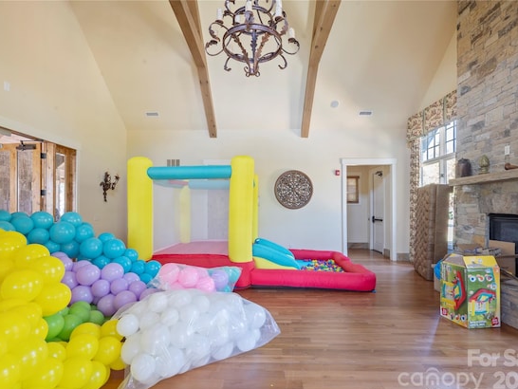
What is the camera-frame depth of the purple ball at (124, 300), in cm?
221.1
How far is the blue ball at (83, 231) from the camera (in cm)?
248.1
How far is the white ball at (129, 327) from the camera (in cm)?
169.1
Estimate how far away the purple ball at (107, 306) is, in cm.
219.3
